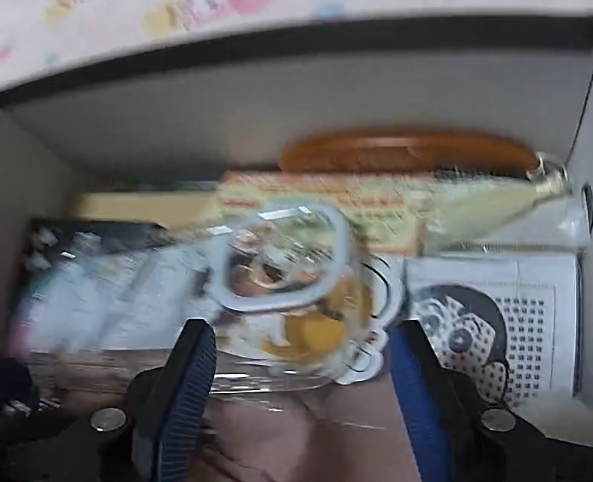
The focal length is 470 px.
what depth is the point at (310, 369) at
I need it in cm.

15.4 cm.

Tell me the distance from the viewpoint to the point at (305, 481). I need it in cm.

13.0 cm.

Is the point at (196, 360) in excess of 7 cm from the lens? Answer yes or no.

Yes.

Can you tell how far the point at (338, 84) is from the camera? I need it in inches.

6.6 in.

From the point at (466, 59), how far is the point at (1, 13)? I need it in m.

0.584 m.

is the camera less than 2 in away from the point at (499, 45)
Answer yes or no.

No.

